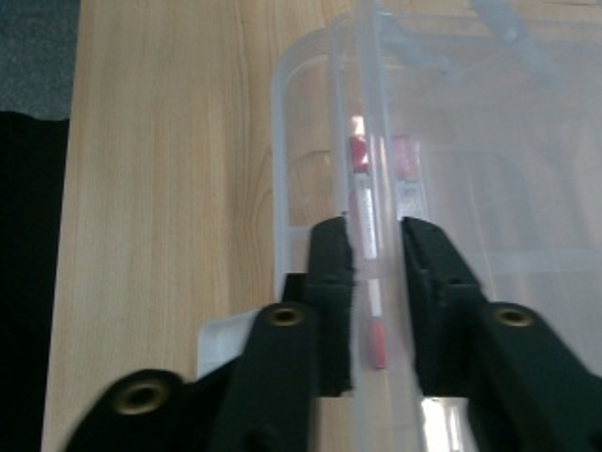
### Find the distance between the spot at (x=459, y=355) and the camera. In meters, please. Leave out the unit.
0.080

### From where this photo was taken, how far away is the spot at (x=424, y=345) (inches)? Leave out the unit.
3.3

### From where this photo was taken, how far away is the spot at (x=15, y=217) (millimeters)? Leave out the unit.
369

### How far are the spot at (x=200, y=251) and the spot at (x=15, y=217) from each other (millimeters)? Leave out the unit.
211

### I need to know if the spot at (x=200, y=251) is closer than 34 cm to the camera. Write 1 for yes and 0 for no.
1

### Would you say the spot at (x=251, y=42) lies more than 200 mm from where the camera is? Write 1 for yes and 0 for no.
1

